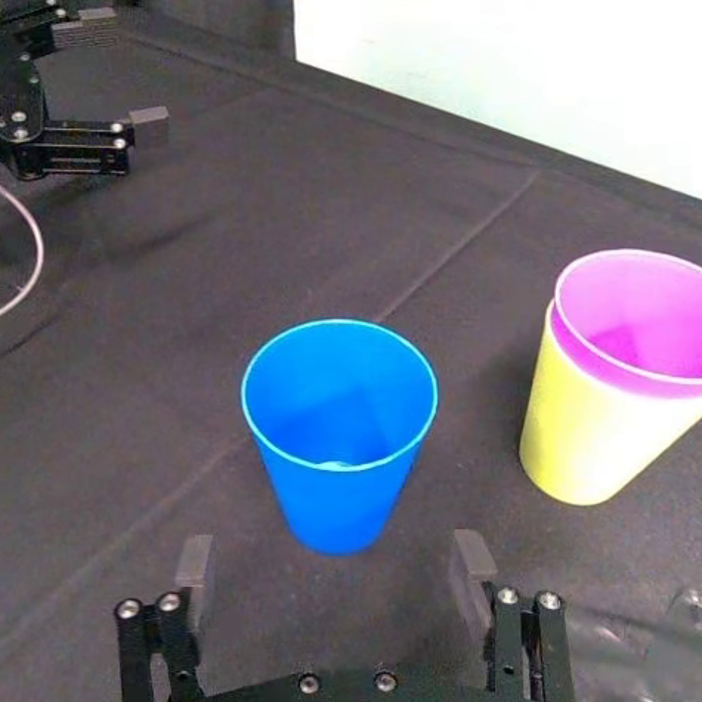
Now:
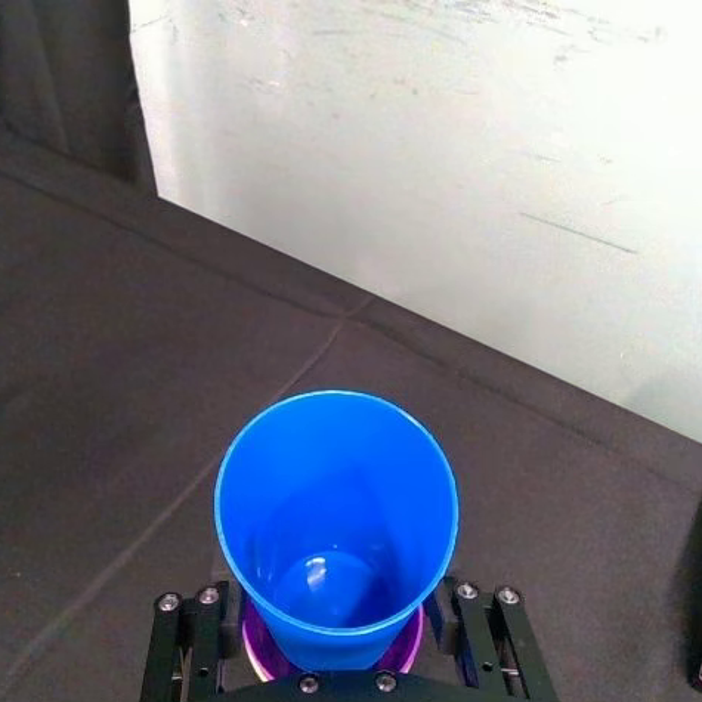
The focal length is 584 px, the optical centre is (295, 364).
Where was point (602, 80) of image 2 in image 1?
out of view
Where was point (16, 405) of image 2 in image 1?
[214, 226]
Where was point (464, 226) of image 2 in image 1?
[629, 122]
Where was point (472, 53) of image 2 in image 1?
out of view
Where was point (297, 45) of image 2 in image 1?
out of view
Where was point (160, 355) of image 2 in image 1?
[349, 192]
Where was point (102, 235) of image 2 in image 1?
[274, 97]
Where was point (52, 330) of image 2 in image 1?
[238, 169]
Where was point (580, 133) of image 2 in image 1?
out of view
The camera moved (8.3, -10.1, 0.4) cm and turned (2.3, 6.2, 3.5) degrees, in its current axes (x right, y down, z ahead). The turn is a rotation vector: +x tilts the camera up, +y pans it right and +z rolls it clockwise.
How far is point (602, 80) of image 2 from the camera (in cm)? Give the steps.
Match in image 1: out of view, so can't triangulate
Depth by eye ≈ 50.8 cm
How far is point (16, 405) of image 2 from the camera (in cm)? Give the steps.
Match in image 1: (214, 226)
Lens distortion: small
Without the rotation = (214, 226) rotated by (-2.3, -6.2, -3.5) degrees = (142, 255)
Shift in y = 255 − 405 = -150 px
Pixels from centre = 255 − 364 = -109 px
Depth = (focal length × move down − pixels from centre × move ahead) ÷ shift = (584 × (-10.1) − (-109) × 0.4) ÷ (-150) = (-5898.4 − (-43.6)) ÷ (-150) = -5854.8 ÷ (-150) = 39.0 cm
